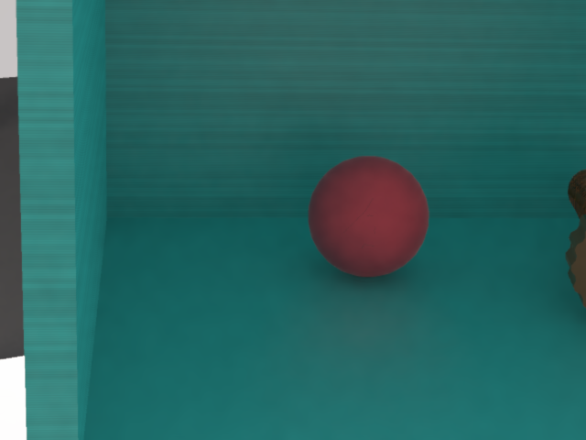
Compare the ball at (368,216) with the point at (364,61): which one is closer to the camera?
The ball at (368,216)

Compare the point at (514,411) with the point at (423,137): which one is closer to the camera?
The point at (514,411)

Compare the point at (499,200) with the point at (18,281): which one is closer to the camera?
The point at (499,200)

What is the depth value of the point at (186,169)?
~22.1 inches

